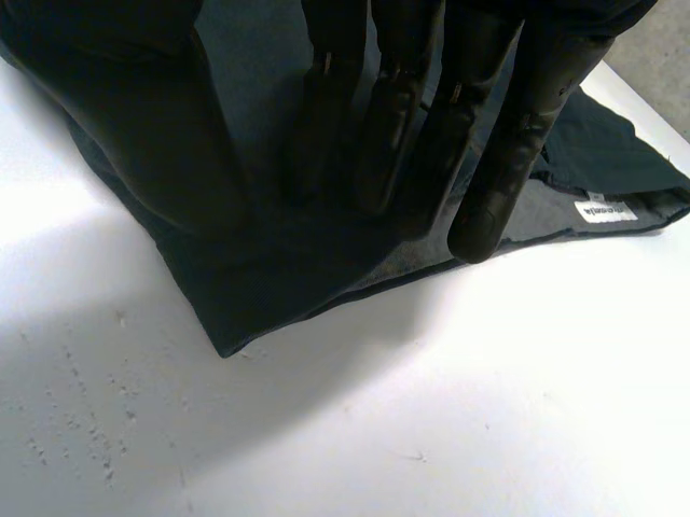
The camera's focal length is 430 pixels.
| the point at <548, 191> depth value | 259 mm |
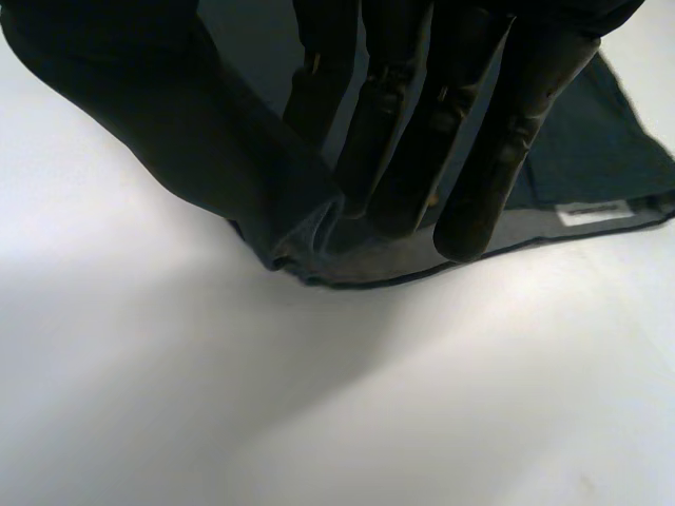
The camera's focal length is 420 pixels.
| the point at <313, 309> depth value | 199 mm |
